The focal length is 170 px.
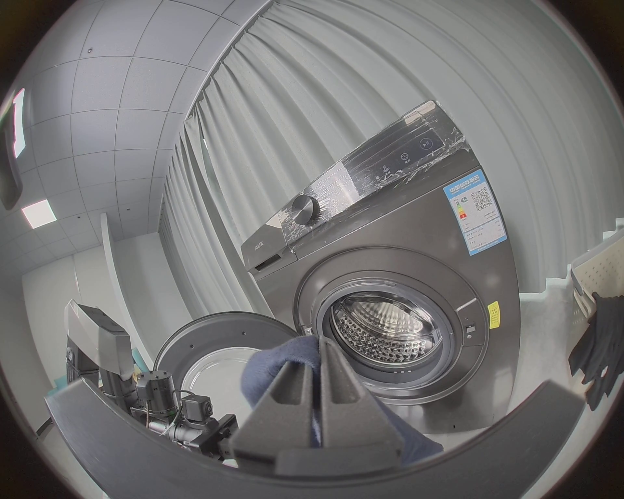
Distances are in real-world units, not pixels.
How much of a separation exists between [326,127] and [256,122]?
0.576m

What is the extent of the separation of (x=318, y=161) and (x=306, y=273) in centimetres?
71.6

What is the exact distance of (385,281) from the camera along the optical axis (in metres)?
0.295

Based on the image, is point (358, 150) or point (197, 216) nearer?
point (358, 150)

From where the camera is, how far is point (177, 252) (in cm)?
239.8

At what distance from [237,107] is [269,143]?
0.607 metres

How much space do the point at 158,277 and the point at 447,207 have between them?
15.806ft

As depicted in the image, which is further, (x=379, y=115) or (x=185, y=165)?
(x=185, y=165)

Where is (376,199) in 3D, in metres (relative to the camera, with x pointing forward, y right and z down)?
(0.258, 0.103, -0.080)

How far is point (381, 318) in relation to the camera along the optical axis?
24.92 inches

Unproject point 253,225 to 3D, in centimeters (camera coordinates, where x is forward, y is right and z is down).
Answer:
(126.1, -46.0, -17.8)

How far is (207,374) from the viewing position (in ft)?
0.995

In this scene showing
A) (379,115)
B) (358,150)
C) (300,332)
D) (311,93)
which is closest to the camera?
(358,150)

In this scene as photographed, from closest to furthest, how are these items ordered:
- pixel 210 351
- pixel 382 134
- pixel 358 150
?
pixel 382 134, pixel 358 150, pixel 210 351

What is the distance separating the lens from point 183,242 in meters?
2.048

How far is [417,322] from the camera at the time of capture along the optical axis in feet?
1.824

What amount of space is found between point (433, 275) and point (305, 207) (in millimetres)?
263

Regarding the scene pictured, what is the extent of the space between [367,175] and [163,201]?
3.797 metres

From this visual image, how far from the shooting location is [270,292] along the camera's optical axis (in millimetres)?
492

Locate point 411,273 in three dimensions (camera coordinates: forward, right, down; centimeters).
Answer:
(26.8, 17.2, 4.2)

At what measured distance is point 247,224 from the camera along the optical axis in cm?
129.5

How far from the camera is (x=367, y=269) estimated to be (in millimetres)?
315
